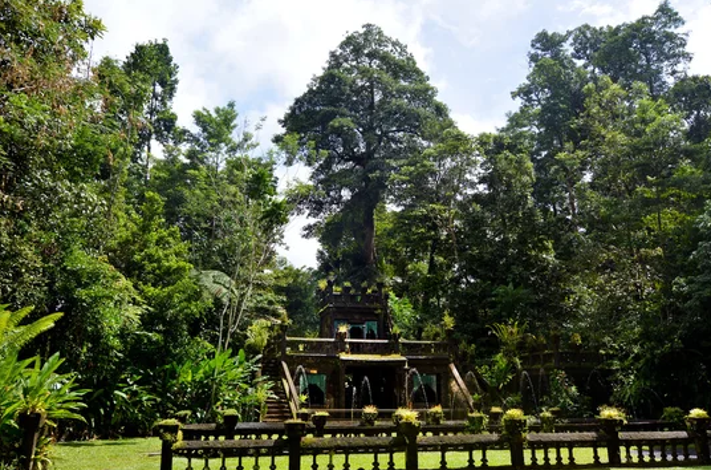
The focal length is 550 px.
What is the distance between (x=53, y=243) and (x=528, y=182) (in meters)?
24.2

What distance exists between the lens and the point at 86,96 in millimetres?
11827

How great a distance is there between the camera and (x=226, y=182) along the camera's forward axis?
25222 millimetres

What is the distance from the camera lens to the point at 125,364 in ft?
53.1

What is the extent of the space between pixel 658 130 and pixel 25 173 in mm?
22801

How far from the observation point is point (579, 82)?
40967 mm

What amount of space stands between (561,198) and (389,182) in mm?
10579

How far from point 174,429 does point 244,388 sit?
9.47m

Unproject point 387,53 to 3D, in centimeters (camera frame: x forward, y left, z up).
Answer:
(4164, -248, 1384)

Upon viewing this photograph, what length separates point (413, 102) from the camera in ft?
131

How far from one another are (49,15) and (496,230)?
2362 cm

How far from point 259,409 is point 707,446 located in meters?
12.1

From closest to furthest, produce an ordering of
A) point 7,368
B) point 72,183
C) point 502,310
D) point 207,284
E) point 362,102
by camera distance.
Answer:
point 7,368, point 72,183, point 207,284, point 502,310, point 362,102

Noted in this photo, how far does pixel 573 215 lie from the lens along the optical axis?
102 ft

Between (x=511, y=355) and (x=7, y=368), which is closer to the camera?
(x=7, y=368)

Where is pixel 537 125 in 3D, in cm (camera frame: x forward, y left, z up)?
(4079, -1357, 815)

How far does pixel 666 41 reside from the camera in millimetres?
41037

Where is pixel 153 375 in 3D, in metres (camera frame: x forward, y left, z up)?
(16.53, 6.14, -4.25)

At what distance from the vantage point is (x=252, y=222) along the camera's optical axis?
21.0 metres

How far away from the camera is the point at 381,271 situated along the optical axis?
36.1 meters

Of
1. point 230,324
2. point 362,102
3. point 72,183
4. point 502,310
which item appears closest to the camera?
point 72,183

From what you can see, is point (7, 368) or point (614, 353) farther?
point (614, 353)
